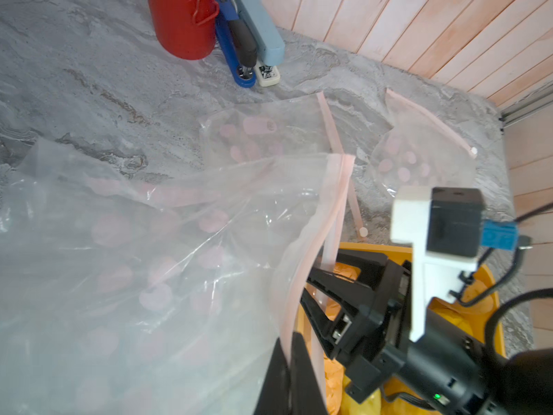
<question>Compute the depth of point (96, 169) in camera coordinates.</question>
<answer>About 0.318m</answer>
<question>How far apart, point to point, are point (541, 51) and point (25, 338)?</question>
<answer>About 0.927m</answer>
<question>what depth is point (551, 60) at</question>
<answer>About 0.456m</answer>
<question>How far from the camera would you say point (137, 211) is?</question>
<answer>About 0.319m</answer>
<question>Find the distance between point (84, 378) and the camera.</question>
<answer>About 0.272m</answer>
